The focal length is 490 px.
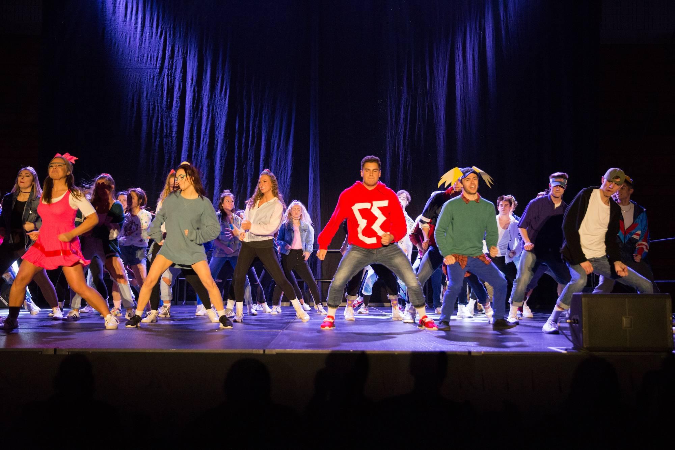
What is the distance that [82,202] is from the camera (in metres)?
4.71

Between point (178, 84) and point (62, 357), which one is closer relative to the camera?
point (62, 357)

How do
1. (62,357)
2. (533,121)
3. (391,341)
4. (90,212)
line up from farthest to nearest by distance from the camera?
(533,121) > (90,212) > (391,341) > (62,357)

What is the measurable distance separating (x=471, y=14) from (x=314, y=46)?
3.16 m

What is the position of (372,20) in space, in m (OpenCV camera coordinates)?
(0.68, -4.04, 9.69)

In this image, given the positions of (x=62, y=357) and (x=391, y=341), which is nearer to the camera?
(x=62, y=357)

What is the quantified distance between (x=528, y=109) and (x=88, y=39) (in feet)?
29.1

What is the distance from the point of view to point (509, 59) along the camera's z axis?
31.5ft

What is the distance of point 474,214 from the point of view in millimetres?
4875

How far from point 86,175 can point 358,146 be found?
5.48m

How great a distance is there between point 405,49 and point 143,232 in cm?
641

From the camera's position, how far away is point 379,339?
4.11 meters

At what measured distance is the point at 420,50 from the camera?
379 inches

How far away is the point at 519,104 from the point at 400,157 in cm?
254

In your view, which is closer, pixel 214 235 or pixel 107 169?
pixel 214 235

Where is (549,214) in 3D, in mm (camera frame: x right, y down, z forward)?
(2591, -132, 5984)

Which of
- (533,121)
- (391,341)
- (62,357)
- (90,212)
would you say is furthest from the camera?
(533,121)

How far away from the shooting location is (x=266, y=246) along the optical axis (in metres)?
5.78

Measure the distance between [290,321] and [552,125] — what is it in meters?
6.73

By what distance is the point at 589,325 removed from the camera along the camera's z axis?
3.36 m

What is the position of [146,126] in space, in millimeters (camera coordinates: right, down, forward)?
(-3823, -1964, 9812)

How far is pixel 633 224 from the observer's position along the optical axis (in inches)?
215

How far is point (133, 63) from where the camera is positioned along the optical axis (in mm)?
9844
